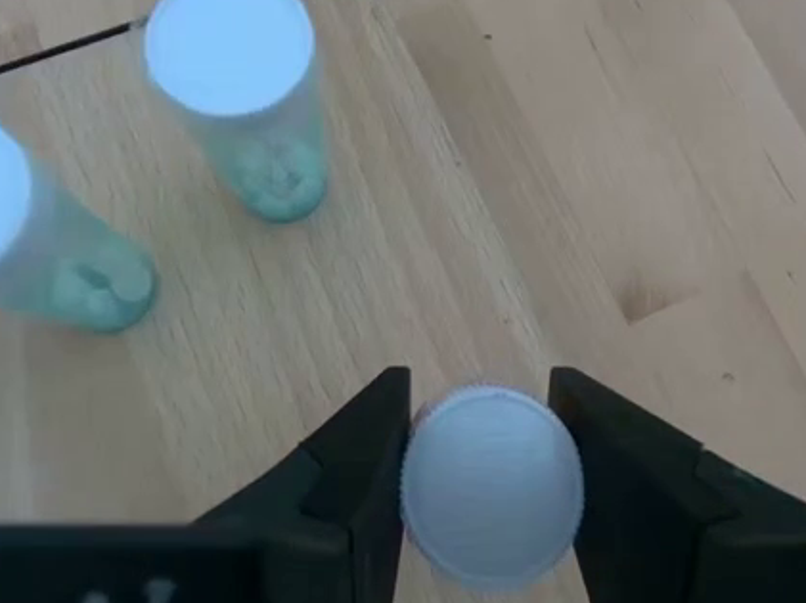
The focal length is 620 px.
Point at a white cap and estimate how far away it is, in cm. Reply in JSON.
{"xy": [492, 477], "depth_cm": 8.5}
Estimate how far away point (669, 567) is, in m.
0.07
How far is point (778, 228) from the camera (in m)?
0.21
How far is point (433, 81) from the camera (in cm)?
21.5
